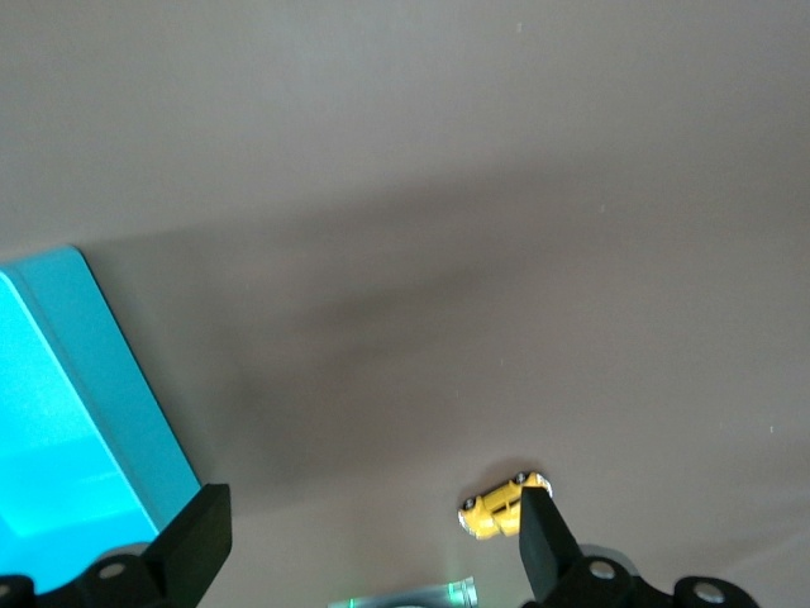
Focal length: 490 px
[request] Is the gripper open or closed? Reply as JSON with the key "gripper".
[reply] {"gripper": "open"}
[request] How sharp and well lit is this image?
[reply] Fairly sharp, dim with soft shadows
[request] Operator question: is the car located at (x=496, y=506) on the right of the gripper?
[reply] yes
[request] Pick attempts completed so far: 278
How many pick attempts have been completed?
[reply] 278 pick attempts have been completed so far.
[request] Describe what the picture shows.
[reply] A small yellow toy car sits on a plain grey-brown surface near black gripper fingers, with a bright blue container at the left and part of a shiny greenish object at the bottom edge.
